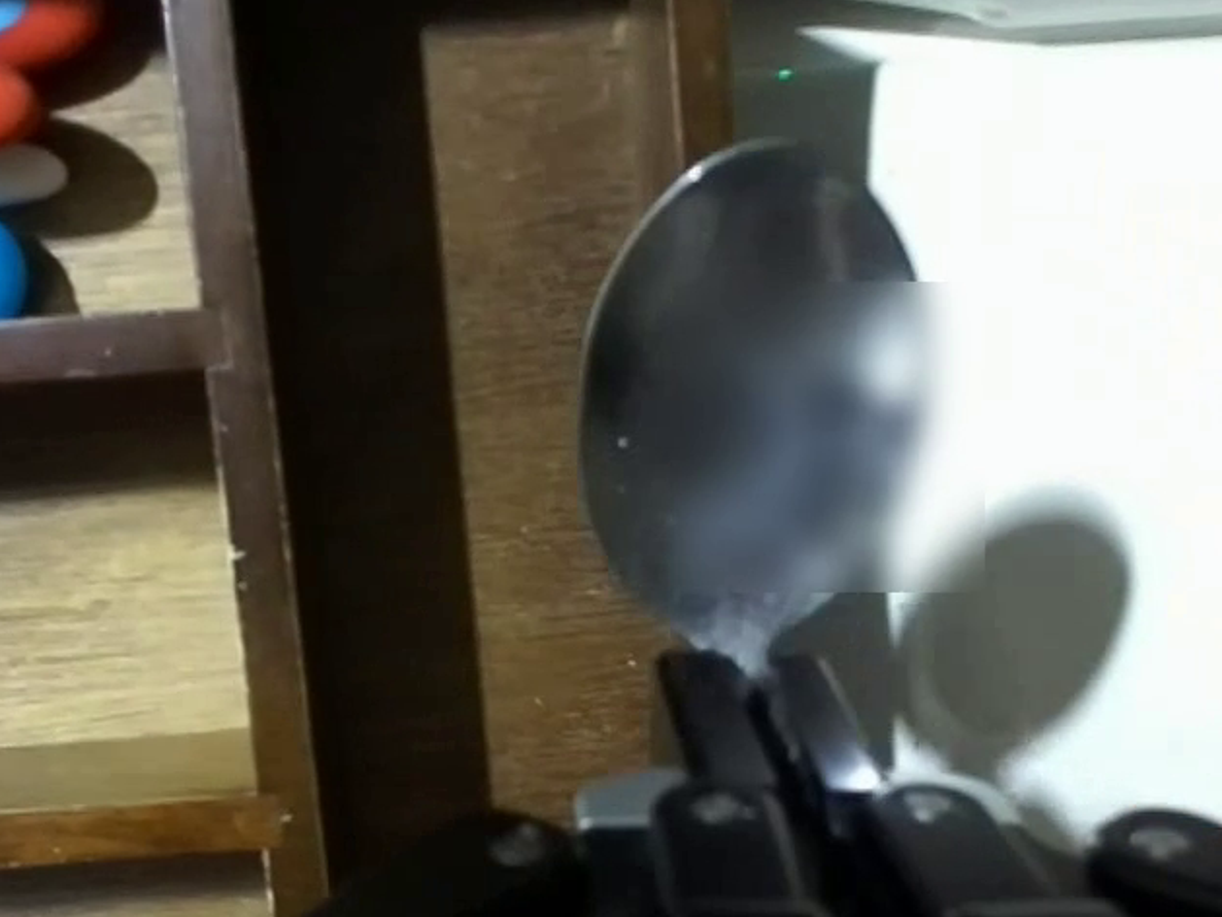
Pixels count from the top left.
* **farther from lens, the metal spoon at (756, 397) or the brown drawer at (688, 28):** brown drawer
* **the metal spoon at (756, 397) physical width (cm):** 4.2
